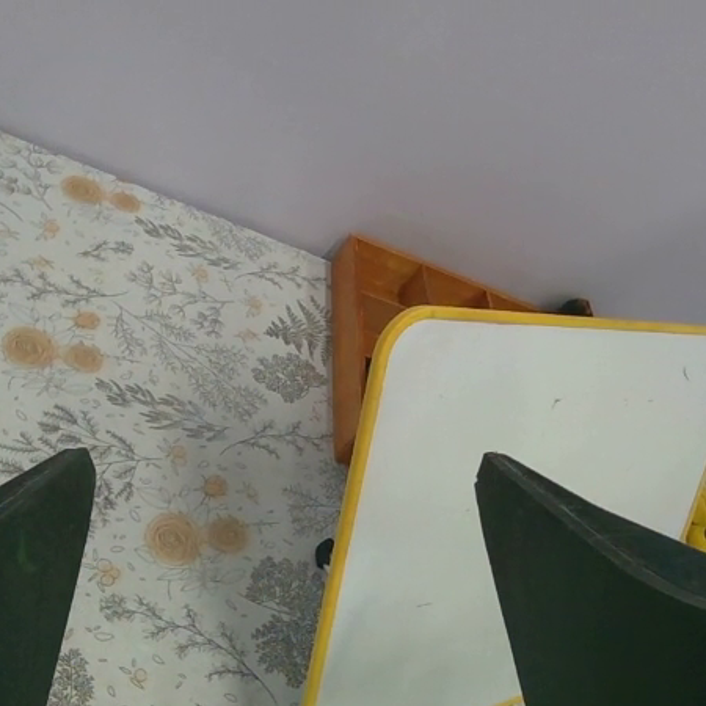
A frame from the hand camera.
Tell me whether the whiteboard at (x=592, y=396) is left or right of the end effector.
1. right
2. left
1.
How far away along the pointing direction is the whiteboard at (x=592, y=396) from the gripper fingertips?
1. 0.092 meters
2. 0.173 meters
2.
